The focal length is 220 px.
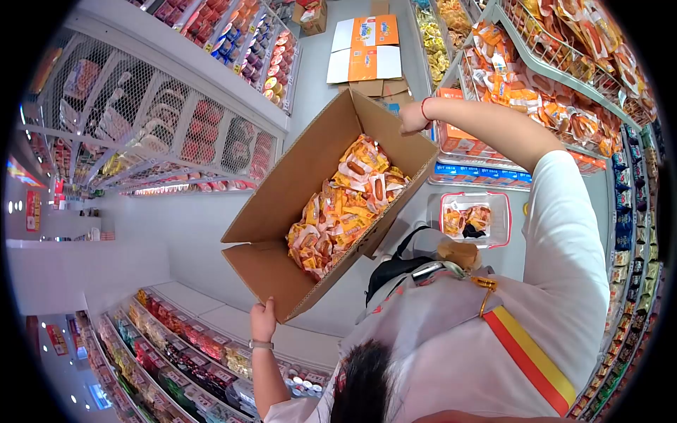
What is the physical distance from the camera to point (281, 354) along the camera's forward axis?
1.164 metres

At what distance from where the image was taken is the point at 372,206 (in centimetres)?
73.1

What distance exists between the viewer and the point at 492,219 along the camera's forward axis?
115.9 centimetres

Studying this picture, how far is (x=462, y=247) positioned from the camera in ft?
1.579

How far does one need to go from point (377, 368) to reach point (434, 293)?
129mm

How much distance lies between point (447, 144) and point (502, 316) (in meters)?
0.750

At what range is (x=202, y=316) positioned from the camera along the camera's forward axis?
1.449 metres

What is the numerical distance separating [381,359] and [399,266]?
372mm

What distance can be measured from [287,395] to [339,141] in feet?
2.319

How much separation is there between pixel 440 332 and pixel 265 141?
1.530m

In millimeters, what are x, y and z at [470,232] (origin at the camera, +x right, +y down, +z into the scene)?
(837, 127, 1201)

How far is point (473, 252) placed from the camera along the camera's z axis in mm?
463

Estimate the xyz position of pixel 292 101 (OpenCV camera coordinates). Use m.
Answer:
(-0.386, -0.920, 1.602)

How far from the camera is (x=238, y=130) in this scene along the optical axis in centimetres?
113.4

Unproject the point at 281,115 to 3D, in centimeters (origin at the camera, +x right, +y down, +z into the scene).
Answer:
(-44.9, -74.6, 151.3)

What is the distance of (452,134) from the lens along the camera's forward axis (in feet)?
2.197

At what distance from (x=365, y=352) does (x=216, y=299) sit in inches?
88.26

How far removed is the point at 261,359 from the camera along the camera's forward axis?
0.369m
